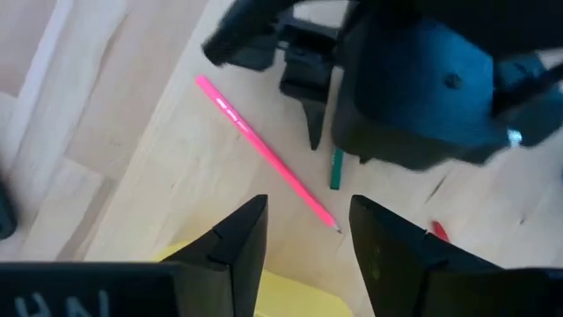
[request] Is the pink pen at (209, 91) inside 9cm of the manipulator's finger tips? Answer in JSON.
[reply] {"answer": false}
